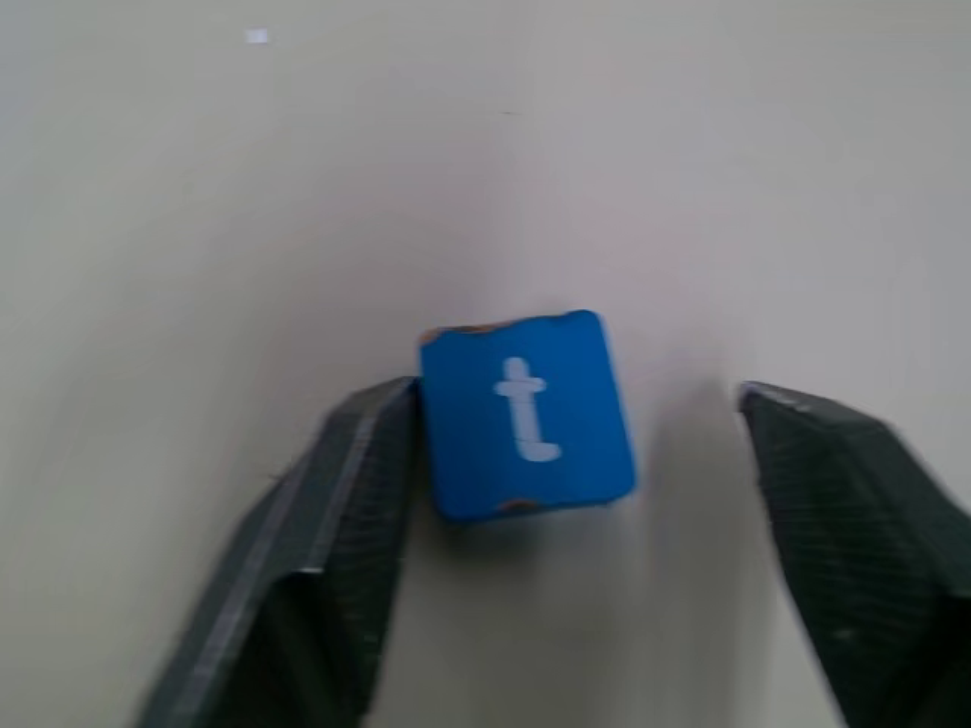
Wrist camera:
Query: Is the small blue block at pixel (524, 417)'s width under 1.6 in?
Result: Yes.
